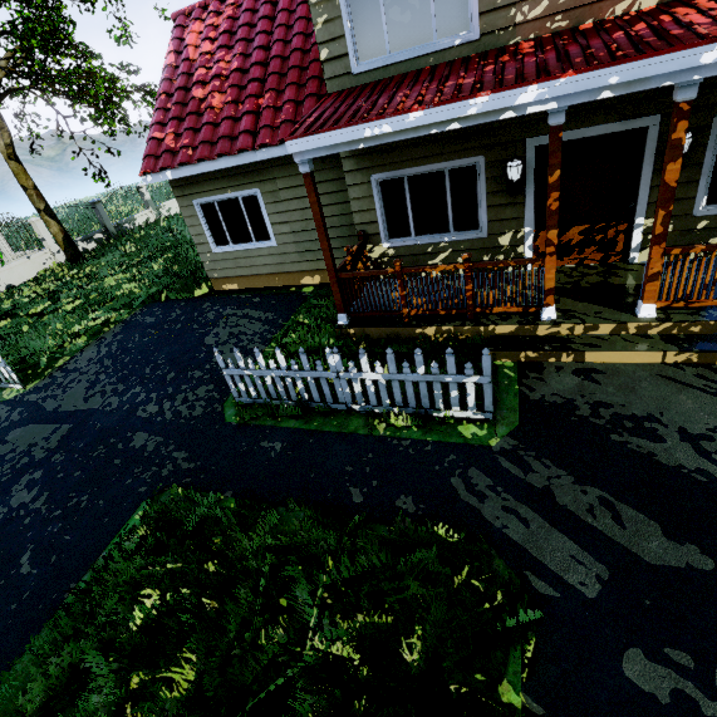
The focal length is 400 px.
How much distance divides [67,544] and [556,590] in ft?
18.1

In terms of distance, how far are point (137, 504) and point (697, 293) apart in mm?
8232

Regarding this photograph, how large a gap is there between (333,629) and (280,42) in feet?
34.3

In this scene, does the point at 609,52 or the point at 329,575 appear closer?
the point at 329,575

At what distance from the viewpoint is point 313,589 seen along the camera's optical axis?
3.96m

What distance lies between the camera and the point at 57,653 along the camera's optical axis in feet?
13.0

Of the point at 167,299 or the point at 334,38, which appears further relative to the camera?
the point at 167,299

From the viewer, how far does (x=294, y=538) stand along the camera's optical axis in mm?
4214

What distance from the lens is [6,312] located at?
14643 millimetres

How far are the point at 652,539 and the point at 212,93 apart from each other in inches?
429

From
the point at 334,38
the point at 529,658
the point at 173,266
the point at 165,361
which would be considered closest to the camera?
the point at 529,658

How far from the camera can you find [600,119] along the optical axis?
5926 mm

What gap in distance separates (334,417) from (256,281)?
20.2 ft

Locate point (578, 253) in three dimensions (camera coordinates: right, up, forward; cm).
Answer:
(387, 189, 718)

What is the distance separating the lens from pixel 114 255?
16.8 m

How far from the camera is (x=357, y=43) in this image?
6.24 metres

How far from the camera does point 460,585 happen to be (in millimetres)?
3635

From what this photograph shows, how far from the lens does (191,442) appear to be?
19.9 feet

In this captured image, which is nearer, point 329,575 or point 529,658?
point 529,658

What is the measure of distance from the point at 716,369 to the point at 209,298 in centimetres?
1034

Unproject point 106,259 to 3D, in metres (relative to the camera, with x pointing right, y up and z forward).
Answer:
(-10.97, 4.33, 16.87)

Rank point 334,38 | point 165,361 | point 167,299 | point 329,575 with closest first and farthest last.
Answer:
point 329,575 → point 334,38 → point 165,361 → point 167,299

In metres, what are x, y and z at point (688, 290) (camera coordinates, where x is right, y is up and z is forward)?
(4.27, 0.90, 5.33)
